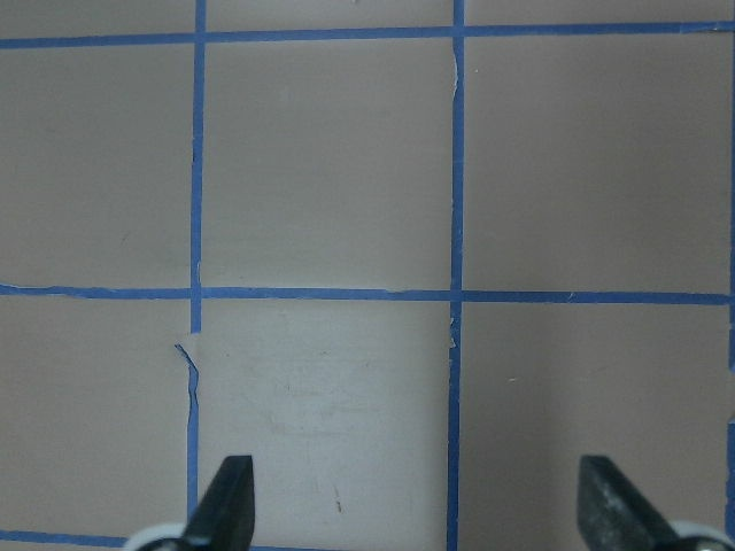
Question: What is the depth value of the surface at x=260, y=134? [millimeters] Answer in JSON.
Answer: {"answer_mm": 493}

Question: Camera-to-surface at x=519, y=288 range? [millimeters] Answer in JSON.
Answer: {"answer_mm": 476}

Question: Guess how far the surface at x=221, y=332 is from the lens. [millimeters] Answer in JSON.
Answer: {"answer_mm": 496}

Question: Based on this photo, what's the distance between the surface at x=464, y=475 and the surface at x=260, y=134? [millimeters] Answer in JSON.
Answer: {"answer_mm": 363}

Question: At what distance from the camera does the surface at x=87, y=333 appear? [millimeters] Answer in JSON.
Answer: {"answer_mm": 505}

Question: depth from camera for the surface at x=464, y=475
[millimeters] Answer in JSON.
Answer: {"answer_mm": 479}

Question: The surface at x=225, y=227 is how far from the surface at x=221, y=332? [millimeters] Answer in JSON.
Answer: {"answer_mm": 97}

